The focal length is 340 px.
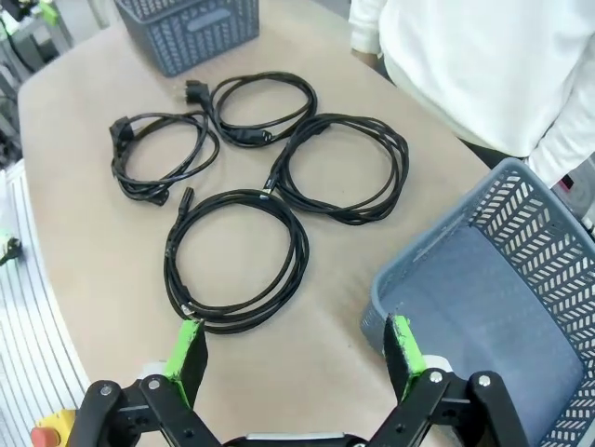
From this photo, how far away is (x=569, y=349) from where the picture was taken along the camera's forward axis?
312 mm

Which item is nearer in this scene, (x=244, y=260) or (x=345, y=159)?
(x=244, y=260)

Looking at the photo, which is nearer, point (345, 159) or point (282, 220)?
point (282, 220)

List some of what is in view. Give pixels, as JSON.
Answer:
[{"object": "cables", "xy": [232, 322]}]

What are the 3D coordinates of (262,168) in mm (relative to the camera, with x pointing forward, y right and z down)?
(435, -46, -84)

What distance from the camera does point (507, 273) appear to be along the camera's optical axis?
0.360 meters

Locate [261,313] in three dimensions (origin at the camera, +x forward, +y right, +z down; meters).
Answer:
(0.352, -0.039, 0.088)

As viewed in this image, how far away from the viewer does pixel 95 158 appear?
454 millimetres

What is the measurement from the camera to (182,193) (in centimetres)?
42.2

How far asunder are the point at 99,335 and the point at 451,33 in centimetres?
60.4

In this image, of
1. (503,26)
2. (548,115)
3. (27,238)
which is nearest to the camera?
(503,26)

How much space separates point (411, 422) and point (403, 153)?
1.262 feet

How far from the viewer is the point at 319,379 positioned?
0.325 m

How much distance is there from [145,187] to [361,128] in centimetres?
29.9

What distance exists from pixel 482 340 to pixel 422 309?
0.084 meters

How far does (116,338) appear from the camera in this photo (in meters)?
0.342

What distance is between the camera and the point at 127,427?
83mm

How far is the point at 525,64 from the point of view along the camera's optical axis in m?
0.325
